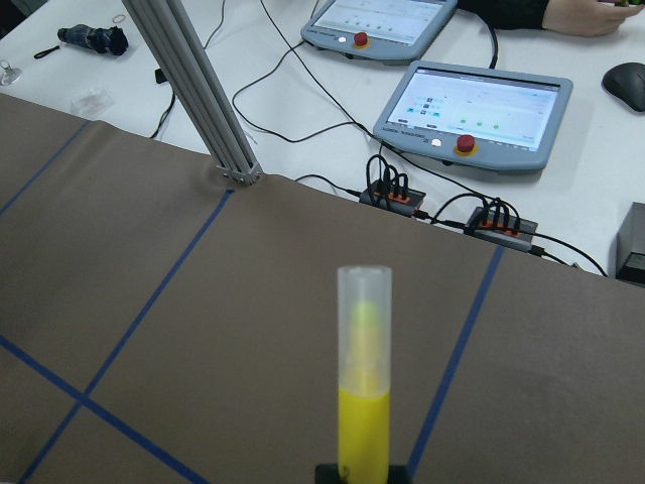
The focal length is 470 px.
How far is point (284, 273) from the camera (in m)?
0.643
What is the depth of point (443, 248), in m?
0.609
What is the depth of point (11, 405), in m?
0.613
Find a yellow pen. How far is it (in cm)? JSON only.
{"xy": [364, 284], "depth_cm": 14.1}
